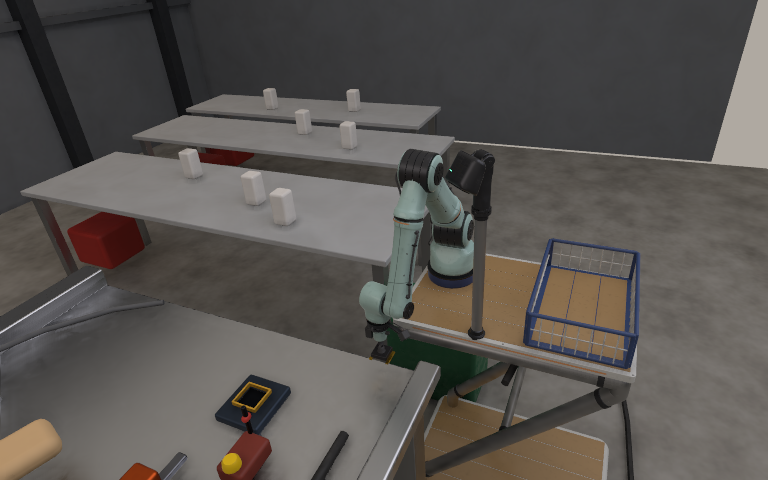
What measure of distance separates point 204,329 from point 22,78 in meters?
4.572

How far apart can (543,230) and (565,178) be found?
1.064 meters

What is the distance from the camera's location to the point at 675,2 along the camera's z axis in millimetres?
4301

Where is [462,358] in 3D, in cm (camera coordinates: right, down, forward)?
(35.8, 54.0, 224.6)

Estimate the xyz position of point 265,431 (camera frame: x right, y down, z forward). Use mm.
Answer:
(-326, 527, 1356)

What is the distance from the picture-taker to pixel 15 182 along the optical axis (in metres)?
4.866

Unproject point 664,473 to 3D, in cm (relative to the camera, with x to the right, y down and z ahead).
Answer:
(118.0, 98.2, 207.3)

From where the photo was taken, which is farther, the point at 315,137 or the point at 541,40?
the point at 541,40

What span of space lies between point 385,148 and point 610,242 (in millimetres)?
1805

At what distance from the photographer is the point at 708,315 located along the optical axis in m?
2.898

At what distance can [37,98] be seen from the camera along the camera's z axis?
4.928m

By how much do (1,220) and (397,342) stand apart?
439.8 cm

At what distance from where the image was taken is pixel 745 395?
2.389m

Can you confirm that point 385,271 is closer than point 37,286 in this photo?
Yes

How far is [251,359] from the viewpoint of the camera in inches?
63.15

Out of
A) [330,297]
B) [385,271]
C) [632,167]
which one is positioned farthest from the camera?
[632,167]

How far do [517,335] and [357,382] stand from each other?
1.630ft

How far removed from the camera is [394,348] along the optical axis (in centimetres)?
240.2

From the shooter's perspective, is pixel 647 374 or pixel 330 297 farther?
pixel 330 297

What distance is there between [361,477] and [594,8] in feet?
15.716

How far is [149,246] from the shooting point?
404.9 centimetres

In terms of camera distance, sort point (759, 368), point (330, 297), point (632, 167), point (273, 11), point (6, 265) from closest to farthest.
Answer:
point (759, 368), point (330, 297), point (6, 265), point (632, 167), point (273, 11)

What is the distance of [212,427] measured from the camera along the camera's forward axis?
54.29 inches
